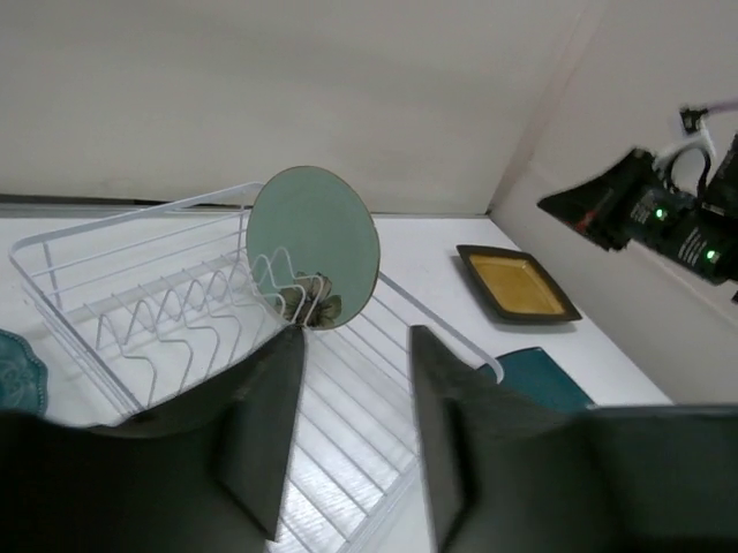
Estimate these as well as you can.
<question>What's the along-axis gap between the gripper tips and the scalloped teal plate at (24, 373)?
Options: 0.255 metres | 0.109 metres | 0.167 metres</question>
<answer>0.109 metres</answer>
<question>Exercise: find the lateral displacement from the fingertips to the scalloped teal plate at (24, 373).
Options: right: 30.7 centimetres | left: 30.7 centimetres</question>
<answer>left: 30.7 centimetres</answer>
